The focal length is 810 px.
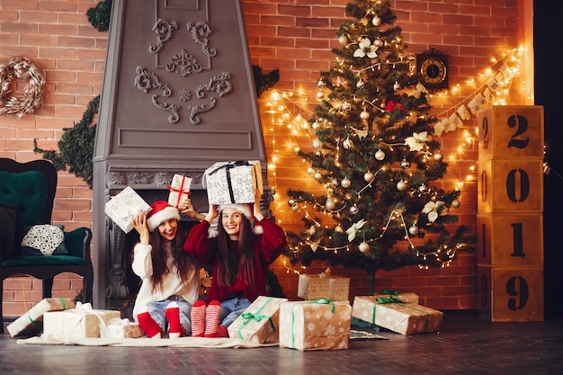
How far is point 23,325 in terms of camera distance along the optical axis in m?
5.02

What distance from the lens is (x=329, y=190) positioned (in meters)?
6.11

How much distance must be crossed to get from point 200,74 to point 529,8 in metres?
3.05

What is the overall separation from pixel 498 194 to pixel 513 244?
1.31 ft

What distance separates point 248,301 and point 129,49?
2.15m

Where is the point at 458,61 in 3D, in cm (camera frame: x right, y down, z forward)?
(155, -111, 715)

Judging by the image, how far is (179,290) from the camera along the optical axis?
5.25 m

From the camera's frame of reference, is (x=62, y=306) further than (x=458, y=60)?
No

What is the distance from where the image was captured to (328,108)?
6.18 meters

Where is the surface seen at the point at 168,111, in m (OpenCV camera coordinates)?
(-0.84, -0.57, 6.03)

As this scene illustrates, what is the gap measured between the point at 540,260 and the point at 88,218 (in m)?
3.53

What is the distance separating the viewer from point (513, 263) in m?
6.28

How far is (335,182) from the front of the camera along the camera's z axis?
6.02m

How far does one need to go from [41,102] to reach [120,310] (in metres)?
1.78

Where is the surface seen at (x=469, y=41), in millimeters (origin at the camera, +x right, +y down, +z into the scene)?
(1655, -1286, 7188)

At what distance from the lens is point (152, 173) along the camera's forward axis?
587cm

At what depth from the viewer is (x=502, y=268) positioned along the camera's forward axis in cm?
626

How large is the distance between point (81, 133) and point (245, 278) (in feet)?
6.55

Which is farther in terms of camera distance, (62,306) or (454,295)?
(454,295)

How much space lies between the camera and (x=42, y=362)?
13.3 feet
